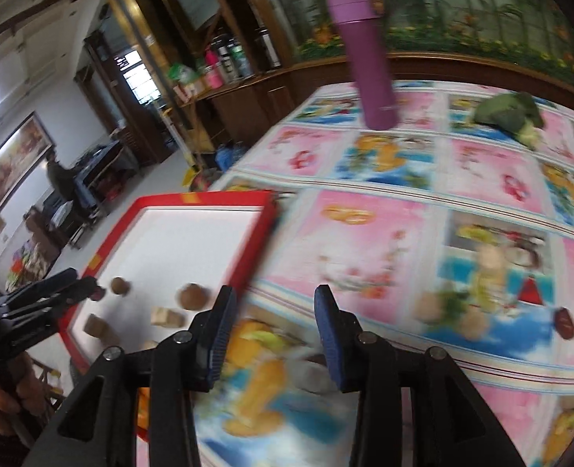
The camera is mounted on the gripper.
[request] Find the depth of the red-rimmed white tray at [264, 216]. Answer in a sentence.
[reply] It's about 241 mm away.
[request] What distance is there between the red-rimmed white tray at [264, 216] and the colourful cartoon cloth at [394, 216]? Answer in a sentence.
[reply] They're about 128 mm apart.
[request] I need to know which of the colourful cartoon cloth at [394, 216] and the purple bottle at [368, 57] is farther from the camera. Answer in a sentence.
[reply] It's the purple bottle.
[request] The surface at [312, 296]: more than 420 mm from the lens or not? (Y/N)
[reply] N
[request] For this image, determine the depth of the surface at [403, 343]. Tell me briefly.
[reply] Estimated at 141 mm.
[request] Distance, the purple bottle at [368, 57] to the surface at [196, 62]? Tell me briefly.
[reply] Somewhere around 1989 mm.
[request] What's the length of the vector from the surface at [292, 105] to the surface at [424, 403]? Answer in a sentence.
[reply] They're about 1537 mm apart.
